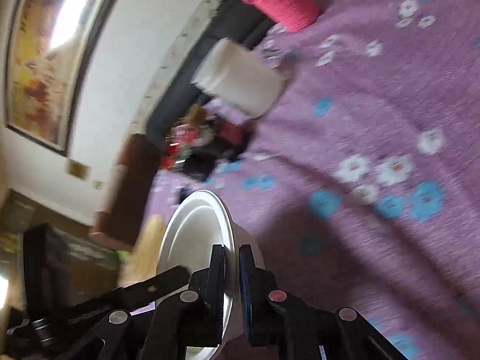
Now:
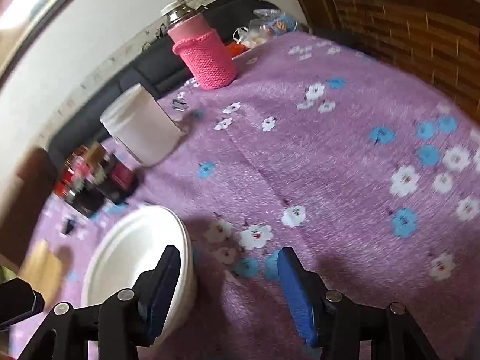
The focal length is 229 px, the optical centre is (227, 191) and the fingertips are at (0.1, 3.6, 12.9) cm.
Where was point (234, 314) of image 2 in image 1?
[377, 266]
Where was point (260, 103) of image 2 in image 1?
[356, 31]
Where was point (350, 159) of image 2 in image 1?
[469, 74]
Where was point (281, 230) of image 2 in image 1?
[420, 159]
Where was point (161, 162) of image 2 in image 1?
[271, 110]
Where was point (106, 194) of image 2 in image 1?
[218, 154]
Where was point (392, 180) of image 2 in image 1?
out of view
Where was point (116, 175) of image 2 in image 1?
[225, 132]
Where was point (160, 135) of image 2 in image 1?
[262, 84]
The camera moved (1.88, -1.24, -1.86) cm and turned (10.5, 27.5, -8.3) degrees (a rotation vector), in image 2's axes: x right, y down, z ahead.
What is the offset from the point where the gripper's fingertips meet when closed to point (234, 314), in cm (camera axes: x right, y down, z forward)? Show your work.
In image 1: (377, 266)
Lens distortion: too large to triangulate
Estimated depth ≈ 14.6 cm
Right of the camera ≈ 0.6 cm
Down from the camera ≈ 8.8 cm
Offset = (right, down, depth) - fingertips = (0.6, 8.8, 14.6) - (0.1, 3.6, 12.9) = (0.5, 5.2, 1.7) cm
Would the fingertips close on that exact spot? no
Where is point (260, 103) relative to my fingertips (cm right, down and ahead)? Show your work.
In image 1: (356, 31)
Lens distortion: too large to triangulate
Estimated depth ≈ 28.6 cm
Right of the camera ≈ 4.4 cm
Down from the camera ≈ -11.6 cm
Offset = (right, down, depth) - fingertips = (4.4, -11.6, 28.6) - (0.1, 3.6, 12.9) = (4.3, -15.2, 15.7) cm
Would the fingertips close on that exact spot? no
